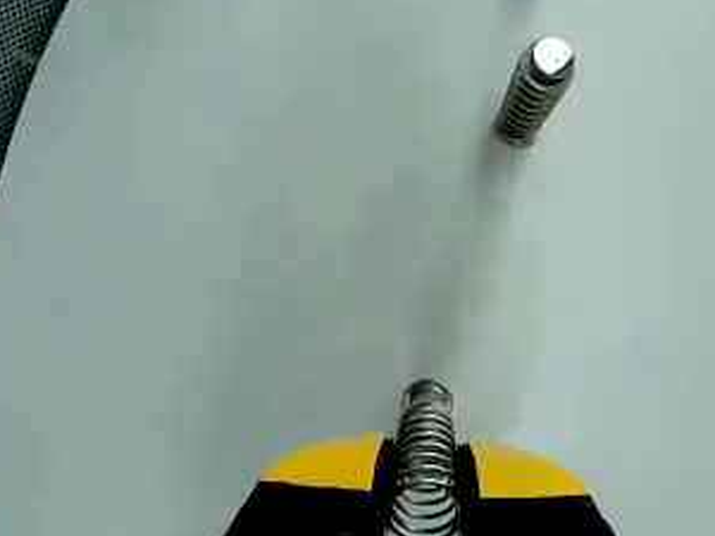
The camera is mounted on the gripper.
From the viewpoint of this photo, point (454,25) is 18.0 cm away.
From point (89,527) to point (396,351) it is 17.0 cm.
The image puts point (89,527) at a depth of 19.2 cm.
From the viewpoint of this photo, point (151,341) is 19.0 cm away.
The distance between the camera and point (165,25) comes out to 19.7 cm.
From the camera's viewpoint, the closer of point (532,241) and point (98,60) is point (532,241).
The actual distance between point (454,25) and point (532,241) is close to 9.0 cm.
